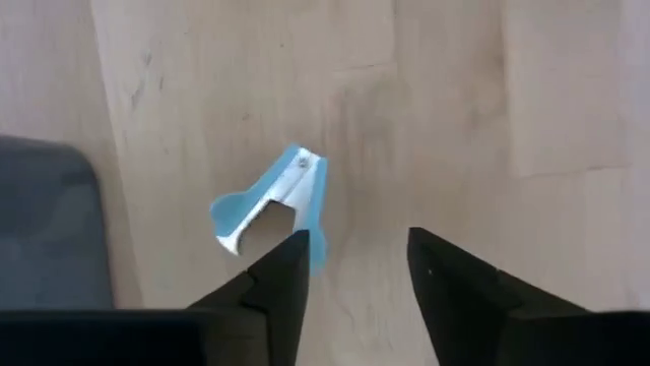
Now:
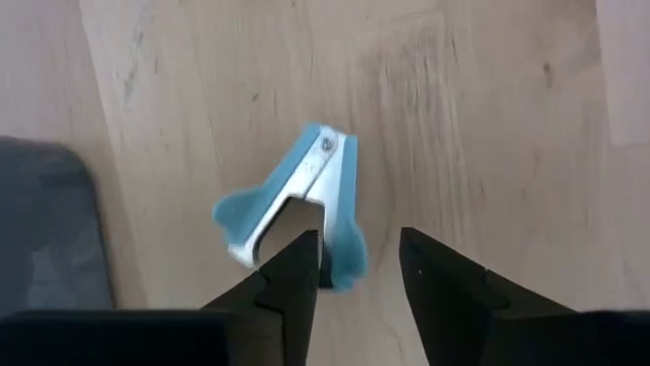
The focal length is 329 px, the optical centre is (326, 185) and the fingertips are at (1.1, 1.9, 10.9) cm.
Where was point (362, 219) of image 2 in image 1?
[326, 220]
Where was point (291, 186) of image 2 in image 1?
[273, 192]
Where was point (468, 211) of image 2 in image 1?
[408, 218]
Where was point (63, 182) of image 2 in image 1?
[69, 179]
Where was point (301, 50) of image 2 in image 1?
[286, 83]
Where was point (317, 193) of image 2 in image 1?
[292, 199]
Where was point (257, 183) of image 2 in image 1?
[245, 187]
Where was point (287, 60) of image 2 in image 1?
[274, 90]
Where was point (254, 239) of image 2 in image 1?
[239, 232]
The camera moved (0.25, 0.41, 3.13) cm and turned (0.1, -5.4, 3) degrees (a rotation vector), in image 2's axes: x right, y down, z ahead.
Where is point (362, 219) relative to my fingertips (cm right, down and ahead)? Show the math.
Same point in image 1: (326, 220)
Lens distortion: small
Corrected for the turn = (326, 220) rotated by (-0.1, 5.4, -3) degrees = (359, 220)
Parallax in x = 359 - 362 = -3 px, too small to triangulate
Depth by eye ≈ 12.6 cm
Right of the camera = (x - centre x) · depth / focal length = (362 - 326) · 12.6 / 329 = 1.4 cm
Down from the camera = (y - centre y) · depth / focal length = (219 - 185) · 12.6 / 329 = 1.3 cm
Offset = (right, down, depth) - fingertips = (1.4, 1.3, 12.6) - (1.1, 1.9, 10.9) = (0.3, -0.6, 1.7) cm
Would closing now pinch that exact spot? no
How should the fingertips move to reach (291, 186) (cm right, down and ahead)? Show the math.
Same point in image 1: (273, 192)
Lens distortion: small
Corrected for the turn = (273, 192) rotated by (-0.1, 5.4, -3) degrees = (305, 194)
Parallax in x = 305 - 291 = 14 px
Pixels from centre = 305 - 326 = -21 px
Depth = (focal length · move right - pixels from centre · move ahead) / parallax = (329 · 0.25 - (-21) · 3.13) / 14 = (82.25 - (-65.73)) / 14 = 147.98 / 14 = 10.6 cm
Right of the camera = (x - centre x) · depth / focal length = (291 - 326) · 10.6 / 329 = -1.1 cm
Down from the camera = (y - centre y) · depth / focal length = (186 - 185) · 10.6 / 329 = 0.0 cm
Offset = (right, down, depth) - fingertips = (-1.1, 0.0, 10.6) - (1.1, 1.9, 10.9) = (-2.2, -1.9, -0.3) cm
Would closing now pinch that exact spot? no
